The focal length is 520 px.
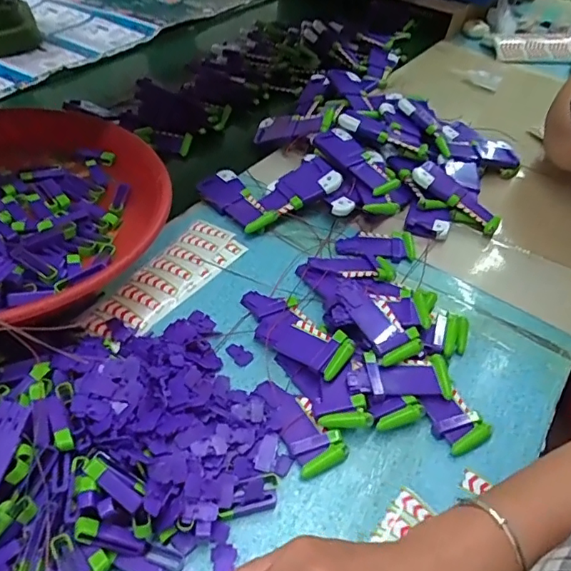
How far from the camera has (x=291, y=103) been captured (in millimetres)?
855

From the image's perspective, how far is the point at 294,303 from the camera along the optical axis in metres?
0.522

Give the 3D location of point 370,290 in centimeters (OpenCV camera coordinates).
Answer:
(8.5, 0.5, 52.2)

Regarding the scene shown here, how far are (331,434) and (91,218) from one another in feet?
0.949

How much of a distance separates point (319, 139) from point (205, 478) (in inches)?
17.06

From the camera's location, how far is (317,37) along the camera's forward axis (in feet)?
3.006

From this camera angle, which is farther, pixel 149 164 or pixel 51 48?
pixel 51 48

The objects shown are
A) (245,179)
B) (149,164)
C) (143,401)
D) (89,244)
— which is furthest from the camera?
(245,179)

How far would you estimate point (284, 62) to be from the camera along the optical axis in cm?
89.9

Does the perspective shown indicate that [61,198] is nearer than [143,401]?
No

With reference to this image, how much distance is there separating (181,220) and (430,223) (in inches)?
11.73

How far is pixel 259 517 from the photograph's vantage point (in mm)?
382

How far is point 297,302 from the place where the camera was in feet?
1.727

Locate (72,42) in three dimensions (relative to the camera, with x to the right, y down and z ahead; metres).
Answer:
(-0.386, -0.440, 0.950)

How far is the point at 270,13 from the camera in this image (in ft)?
4.229

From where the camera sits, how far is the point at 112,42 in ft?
3.204

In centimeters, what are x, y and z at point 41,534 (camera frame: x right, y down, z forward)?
(-15.7, 16.0, 33.7)

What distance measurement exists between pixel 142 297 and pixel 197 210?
159 millimetres

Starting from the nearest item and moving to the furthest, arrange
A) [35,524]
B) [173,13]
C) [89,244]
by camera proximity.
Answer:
[35,524] → [89,244] → [173,13]

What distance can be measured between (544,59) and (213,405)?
101.1 cm

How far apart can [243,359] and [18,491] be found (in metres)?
0.203

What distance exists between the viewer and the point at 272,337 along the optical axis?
0.480m

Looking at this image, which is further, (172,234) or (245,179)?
(245,179)
